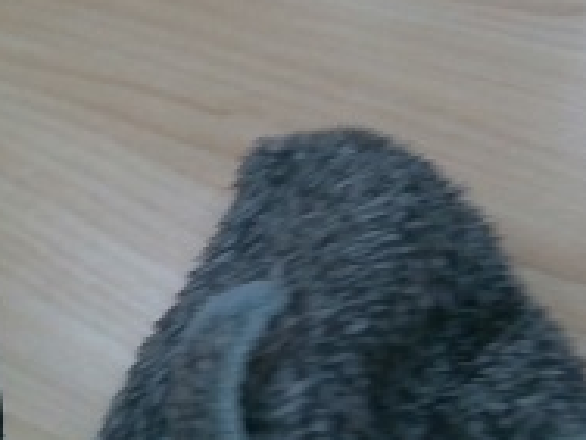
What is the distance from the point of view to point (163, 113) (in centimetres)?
22.5

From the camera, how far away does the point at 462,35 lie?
0.24 metres

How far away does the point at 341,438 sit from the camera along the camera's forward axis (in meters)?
0.12

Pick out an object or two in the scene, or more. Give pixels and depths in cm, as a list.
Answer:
- grey fuzzy cloth (360, 416): 12.2 cm

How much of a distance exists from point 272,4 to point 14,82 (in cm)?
9.8

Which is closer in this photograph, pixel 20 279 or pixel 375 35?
pixel 20 279

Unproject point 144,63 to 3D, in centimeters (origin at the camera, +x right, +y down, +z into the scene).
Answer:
(-5.2, -5.5, 24.1)

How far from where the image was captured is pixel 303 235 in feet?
0.49

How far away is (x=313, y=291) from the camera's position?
135 mm

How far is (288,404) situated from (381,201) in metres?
0.05

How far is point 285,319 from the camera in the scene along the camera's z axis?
0.426ft

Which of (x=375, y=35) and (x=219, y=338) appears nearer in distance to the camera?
(x=219, y=338)

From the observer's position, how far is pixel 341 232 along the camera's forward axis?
0.14 metres

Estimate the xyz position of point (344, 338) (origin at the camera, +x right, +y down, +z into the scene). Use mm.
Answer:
(10, 23, 128)

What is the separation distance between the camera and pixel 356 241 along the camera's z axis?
14.3cm

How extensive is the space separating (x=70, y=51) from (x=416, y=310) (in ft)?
0.57

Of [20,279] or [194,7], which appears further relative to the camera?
[194,7]

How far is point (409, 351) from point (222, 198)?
0.280ft
